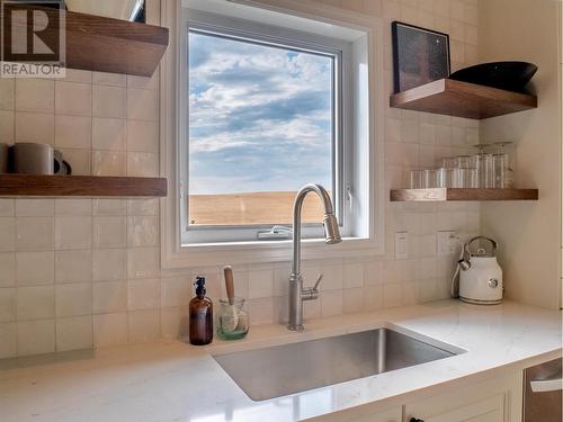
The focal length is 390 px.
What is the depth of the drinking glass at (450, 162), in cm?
170.9
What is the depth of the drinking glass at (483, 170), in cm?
165.8
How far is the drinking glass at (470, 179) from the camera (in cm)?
160.4
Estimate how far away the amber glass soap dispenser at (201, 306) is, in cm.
119.1
